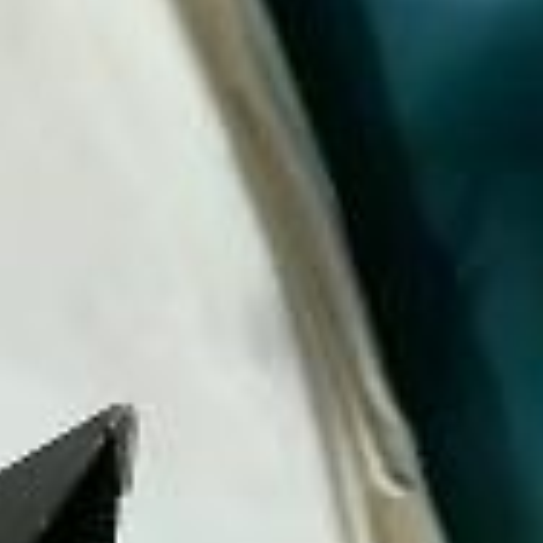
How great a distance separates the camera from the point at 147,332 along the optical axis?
7.79 inches

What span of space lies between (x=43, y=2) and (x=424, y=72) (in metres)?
0.051

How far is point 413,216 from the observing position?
0.163m

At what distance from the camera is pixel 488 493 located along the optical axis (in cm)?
18.5

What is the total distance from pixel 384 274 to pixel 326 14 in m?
0.036

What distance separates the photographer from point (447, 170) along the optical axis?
15.6 centimetres

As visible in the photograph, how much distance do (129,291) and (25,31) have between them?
42mm

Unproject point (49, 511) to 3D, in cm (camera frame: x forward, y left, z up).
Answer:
(13.3, 2.2, -2.4)

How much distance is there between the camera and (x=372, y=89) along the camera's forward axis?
0.155 m

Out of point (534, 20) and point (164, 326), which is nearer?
point (534, 20)

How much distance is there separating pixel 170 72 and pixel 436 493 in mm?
73

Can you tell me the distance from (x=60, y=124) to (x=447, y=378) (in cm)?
6.3

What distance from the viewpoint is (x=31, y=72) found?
0.584 feet

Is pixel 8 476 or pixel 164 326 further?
pixel 164 326

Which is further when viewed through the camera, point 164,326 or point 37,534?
point 164,326

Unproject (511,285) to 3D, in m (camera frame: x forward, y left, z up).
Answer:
(0.161, -0.029, -0.002)

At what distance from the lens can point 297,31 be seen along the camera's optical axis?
0.156 meters

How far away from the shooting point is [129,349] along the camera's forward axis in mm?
203

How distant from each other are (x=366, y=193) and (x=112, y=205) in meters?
0.040

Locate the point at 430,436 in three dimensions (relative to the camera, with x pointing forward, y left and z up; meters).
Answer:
(0.183, -0.022, -0.023)

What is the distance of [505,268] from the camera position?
6.31 inches
